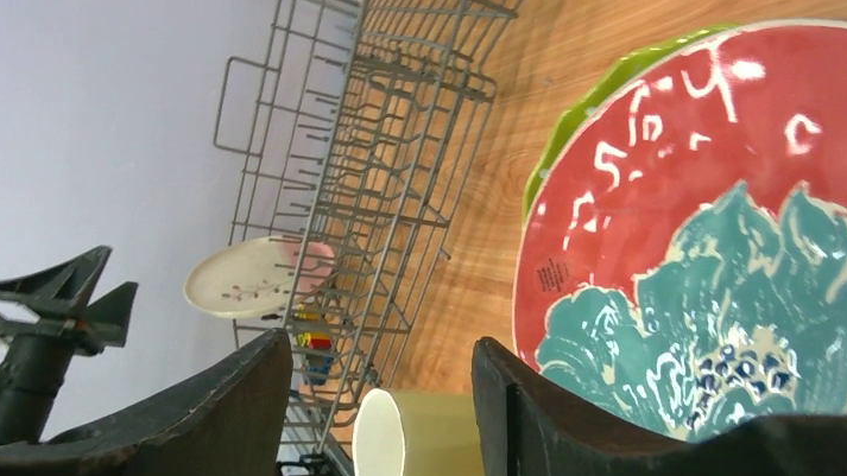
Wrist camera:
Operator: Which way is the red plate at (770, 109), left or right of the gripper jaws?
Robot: right
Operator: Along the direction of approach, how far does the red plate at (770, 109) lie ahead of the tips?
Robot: about 10.3 cm
